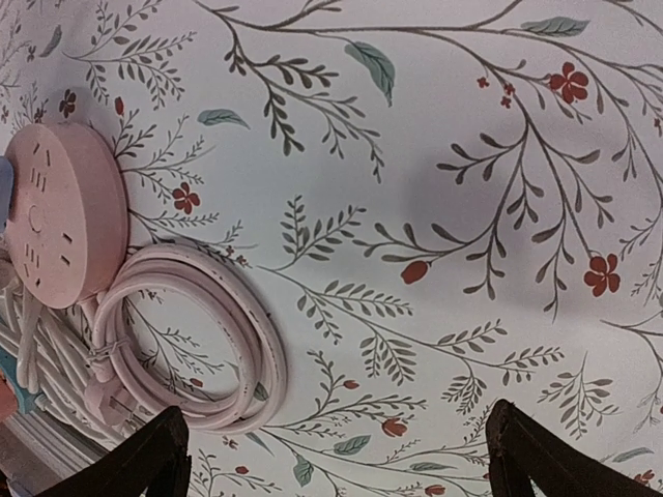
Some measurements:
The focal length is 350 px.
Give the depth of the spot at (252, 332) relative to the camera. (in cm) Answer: I'd estimate 15.0 cm.
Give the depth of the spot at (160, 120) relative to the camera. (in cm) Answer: I'd estimate 14.0 cm.
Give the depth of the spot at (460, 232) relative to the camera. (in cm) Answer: I'd estimate 12.4 cm.
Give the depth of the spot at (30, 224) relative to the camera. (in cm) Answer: I'd estimate 14.1 cm.
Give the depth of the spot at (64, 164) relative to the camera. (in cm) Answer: I'd estimate 12.4 cm.
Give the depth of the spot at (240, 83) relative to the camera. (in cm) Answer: I'd estimate 12.8 cm.
